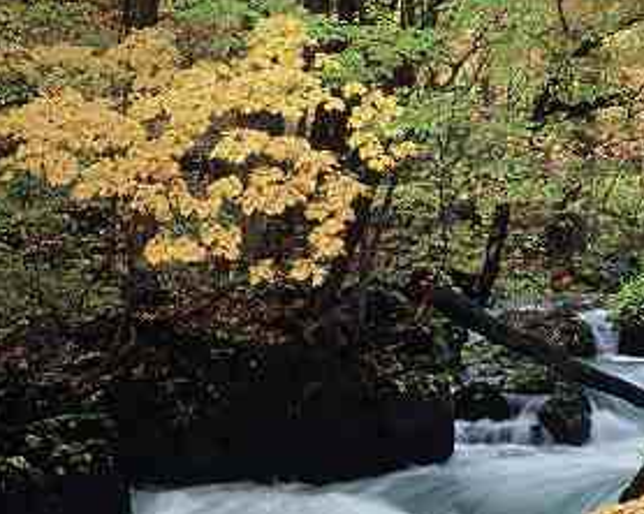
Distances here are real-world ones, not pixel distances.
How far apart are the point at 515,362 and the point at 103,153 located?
706 centimetres

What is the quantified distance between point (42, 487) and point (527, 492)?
4568 mm

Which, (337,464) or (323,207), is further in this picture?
(337,464)

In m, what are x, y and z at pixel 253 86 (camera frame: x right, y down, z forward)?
(-0.47, -1.17, 8.44)

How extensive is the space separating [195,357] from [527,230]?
10.9m

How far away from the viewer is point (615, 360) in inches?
666

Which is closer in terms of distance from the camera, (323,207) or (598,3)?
(323,207)

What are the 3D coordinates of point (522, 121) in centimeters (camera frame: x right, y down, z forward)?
(194, -131, 1200)

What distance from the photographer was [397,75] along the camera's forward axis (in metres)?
12.0

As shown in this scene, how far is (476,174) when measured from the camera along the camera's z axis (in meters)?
12.9

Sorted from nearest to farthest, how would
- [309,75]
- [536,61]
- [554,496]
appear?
[309,75] < [554,496] < [536,61]

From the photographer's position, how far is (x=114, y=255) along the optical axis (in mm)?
12536

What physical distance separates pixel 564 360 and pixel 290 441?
351 centimetres

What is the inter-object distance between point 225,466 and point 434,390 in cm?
235

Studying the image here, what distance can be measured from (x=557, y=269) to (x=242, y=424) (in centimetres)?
934

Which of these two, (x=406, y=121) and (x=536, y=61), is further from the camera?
(x=536, y=61)

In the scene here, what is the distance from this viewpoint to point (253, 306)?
1224 centimetres

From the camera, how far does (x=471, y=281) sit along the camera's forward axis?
1570 cm

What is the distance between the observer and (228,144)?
28.5ft

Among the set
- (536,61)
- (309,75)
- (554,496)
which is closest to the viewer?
(309,75)

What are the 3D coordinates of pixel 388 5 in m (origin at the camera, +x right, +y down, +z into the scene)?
(0.65, -2.47, 12.15)

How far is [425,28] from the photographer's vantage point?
11.0m

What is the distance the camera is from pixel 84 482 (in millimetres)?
10416
